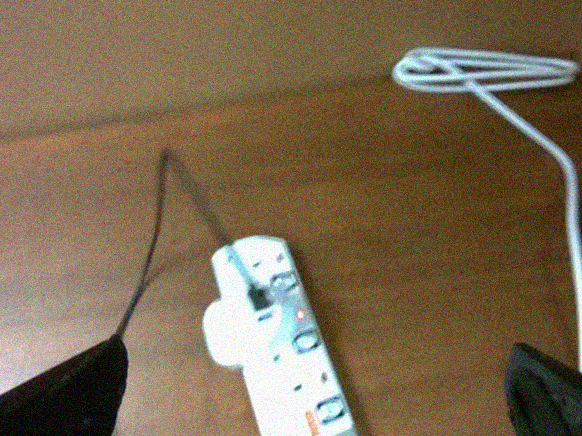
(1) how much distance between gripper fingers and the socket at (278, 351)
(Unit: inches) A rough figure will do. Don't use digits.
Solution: Nine inches
